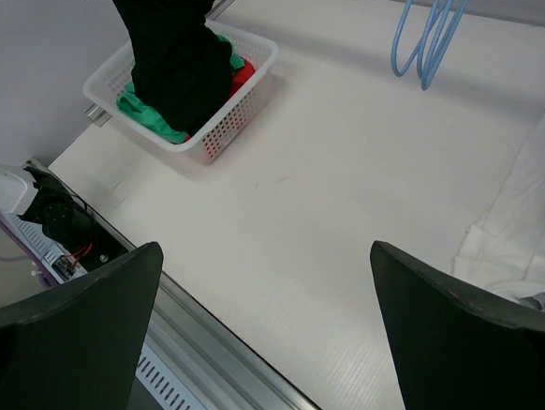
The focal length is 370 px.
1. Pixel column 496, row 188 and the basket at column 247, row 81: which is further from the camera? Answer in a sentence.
Of the two, pixel column 496, row 188 and the basket at column 247, row 81, the farther is the basket at column 247, row 81.
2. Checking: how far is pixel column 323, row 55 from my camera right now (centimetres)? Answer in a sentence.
The z-distance from the camera to pixel column 323, row 55 is 73.7 cm.
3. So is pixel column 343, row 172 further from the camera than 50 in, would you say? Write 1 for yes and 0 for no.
0
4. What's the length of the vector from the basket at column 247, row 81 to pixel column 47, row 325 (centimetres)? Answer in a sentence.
distance from the basket at column 247, row 81 to pixel column 47, row 325 is roughly 57.4 cm
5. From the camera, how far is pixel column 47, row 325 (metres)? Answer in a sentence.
Pixel column 47, row 325 lies at roughly 0.074 m from the camera.
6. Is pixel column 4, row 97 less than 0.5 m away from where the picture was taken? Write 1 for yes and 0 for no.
0
